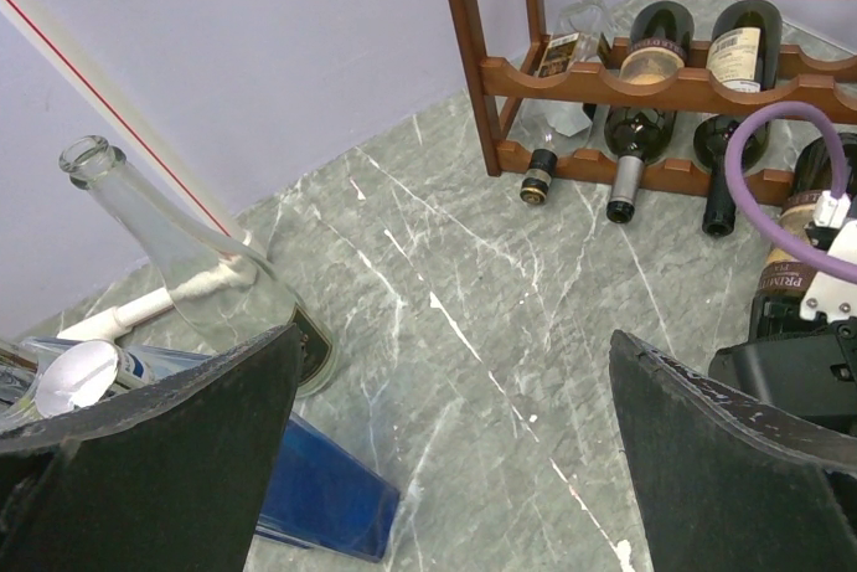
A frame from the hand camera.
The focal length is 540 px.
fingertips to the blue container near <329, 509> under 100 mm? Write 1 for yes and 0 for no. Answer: 0
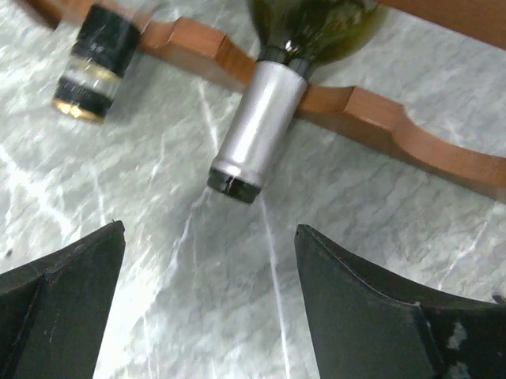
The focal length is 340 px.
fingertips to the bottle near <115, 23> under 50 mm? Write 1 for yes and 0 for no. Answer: 0
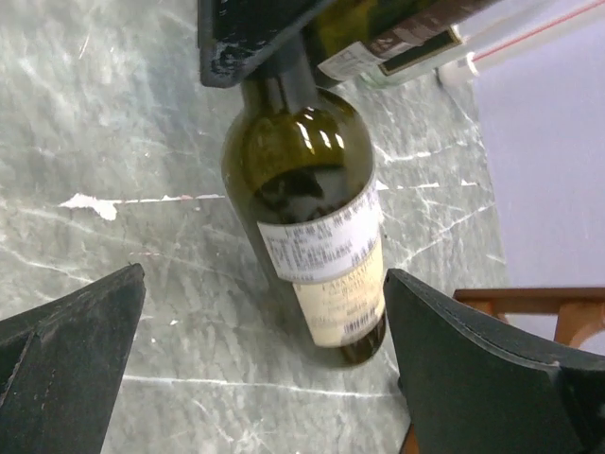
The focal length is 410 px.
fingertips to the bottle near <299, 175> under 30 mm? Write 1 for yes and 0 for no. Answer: 0
